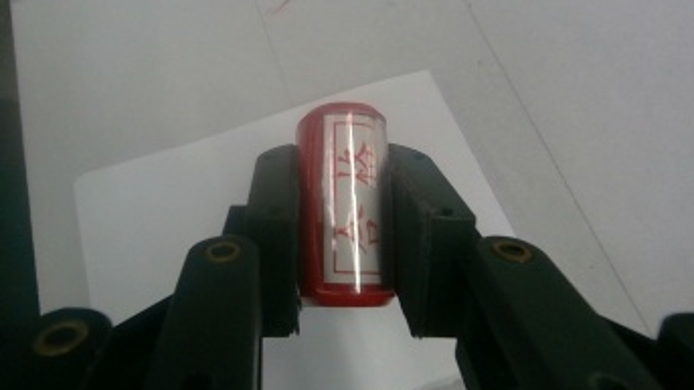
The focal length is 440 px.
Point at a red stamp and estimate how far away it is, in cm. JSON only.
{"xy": [344, 211], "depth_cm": 9.1}
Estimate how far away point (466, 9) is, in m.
0.200
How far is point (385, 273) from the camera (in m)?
0.088
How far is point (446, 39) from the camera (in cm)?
19.3
